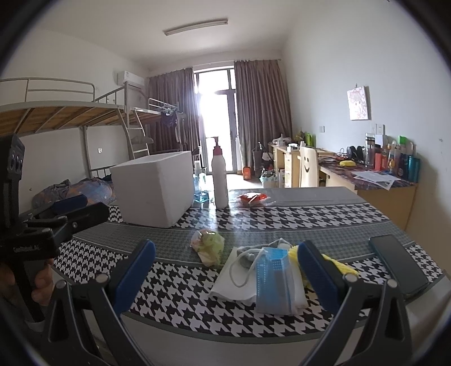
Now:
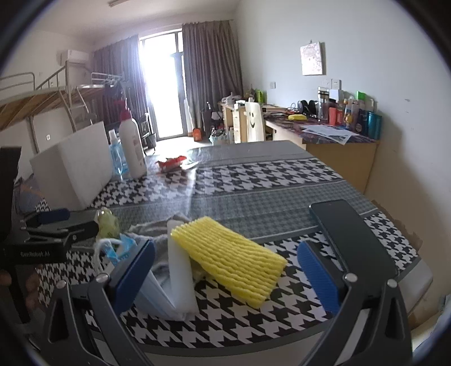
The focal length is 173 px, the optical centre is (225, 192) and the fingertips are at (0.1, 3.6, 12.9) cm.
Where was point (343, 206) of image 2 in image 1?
[391, 239]
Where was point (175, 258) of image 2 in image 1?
[294, 269]
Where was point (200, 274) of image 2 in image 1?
[306, 282]
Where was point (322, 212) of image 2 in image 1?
[377, 243]
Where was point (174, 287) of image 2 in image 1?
[295, 288]
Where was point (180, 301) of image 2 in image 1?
[298, 298]
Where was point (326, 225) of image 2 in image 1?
[381, 252]
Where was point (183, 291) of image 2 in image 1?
[299, 291]
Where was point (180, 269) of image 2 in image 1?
[297, 277]
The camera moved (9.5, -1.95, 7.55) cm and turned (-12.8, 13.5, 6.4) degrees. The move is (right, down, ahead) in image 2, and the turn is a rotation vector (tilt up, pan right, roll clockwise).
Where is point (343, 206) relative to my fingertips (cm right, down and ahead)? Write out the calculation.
In image 1: (391, 239)
Lens distortion: too large to triangulate
Estimated depth ≈ 22.6 cm
Right of the camera ≈ 18.5 cm
Down from the camera ≈ 2.3 cm
Offset = (right, down, depth) - fingertips = (18.5, 2.3, 22.6) - (0.1, 3.6, 12.9) = (18.4, -1.3, 9.7) cm
Is that point where the fingertips would close? no
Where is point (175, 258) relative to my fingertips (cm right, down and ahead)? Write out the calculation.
In image 1: (294, 269)
Lens distortion: too large to triangulate
Estimated depth ≈ 15.9 cm
Right of the camera ≈ -5.0 cm
Down from the camera ≈ 6.6 cm
Offset = (right, down, depth) - fingertips = (-5.0, 6.6, 15.9) - (0.1, 3.6, 12.9) = (-5.1, 3.0, 3.0) cm
Is that point where the fingertips would close? no
